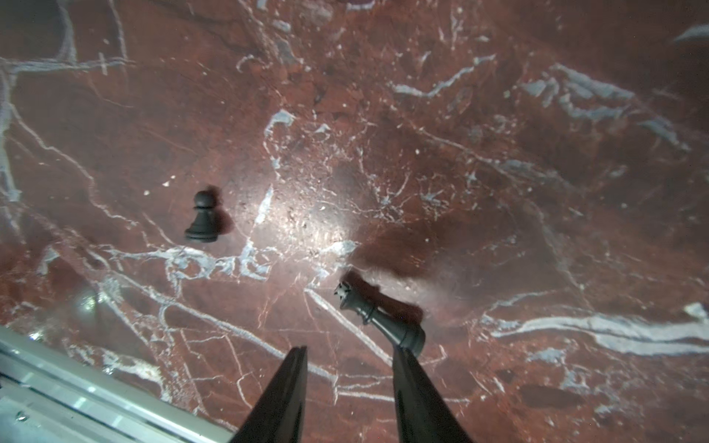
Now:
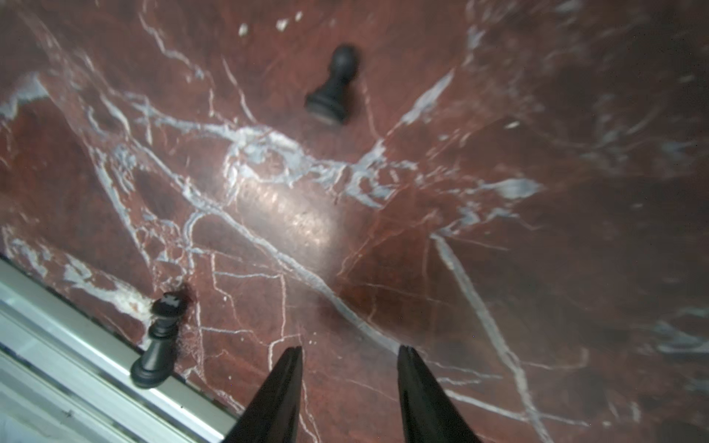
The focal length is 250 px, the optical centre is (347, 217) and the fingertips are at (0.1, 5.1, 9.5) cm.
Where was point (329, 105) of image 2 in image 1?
[197, 232]
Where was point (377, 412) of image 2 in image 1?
[322, 416]
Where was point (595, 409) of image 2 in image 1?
[469, 387]
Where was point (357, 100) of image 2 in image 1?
[224, 216]
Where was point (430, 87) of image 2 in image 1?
[263, 198]
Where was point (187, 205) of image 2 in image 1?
[155, 303]
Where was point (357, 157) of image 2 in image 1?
[239, 251]
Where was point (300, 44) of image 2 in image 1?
[180, 193]
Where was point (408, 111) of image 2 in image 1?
[257, 215]
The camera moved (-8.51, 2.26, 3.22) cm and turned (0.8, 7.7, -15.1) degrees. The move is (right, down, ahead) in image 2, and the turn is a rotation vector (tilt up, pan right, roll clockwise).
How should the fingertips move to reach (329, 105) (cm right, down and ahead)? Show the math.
Match in image 1: (197, 232)
Lens distortion: small
Without the rotation = (197, 232) rotated by (-0.8, -7.7, 15.1) degrees = (148, 189)
Disparity in x = 148 - 329 = -181 px
Pixels from centre = 148 - 347 = -199 px
Depth = (focal length × move right - pixels from centre × move ahead) / disparity = (250 × (-8.51) - (-199) × 3.22) / (-181) = (-2127.5 - (-640.78)) / (-181) = -1486.72 / (-181) = 8.2 cm
Right of the camera ≈ -0.6 cm
Down from the camera ≈ -3.5 cm
Offset = (right, down, depth) - fingertips = (-0.6, -3.5, 8.2) - (0.1, 5.1, 9.5) = (-0.7, -8.6, -1.3) cm
If I closed now, would that point be between the fingertips? no
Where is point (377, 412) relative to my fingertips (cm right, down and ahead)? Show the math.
Match in image 1: (322, 416)
Lens distortion: small
Without the rotation = (322, 416) rotated by (-0.8, -7.7, 15.1) degrees = (233, 411)
Disparity in x = 233 - 377 = -144 px
Pixels from centre = 233 - 347 = -114 px
Depth = (focal length × move right - pixels from centre × move ahead) / disparity = (250 × (-8.51) - (-114) × 3.22) / (-144) = (-2127.5 - (-367.08)) / (-144) = -1760.42 / (-144) = 12.2 cm
Right of the camera ≈ 1.5 cm
Down from the camera ≈ 8.9 cm
Offset = (right, down, depth) - fingertips = (1.5, 8.9, 12.2) - (0.1, 5.1, 9.5) = (1.4, 3.8, 2.7) cm
If I closed now, would that point be between the fingertips? no
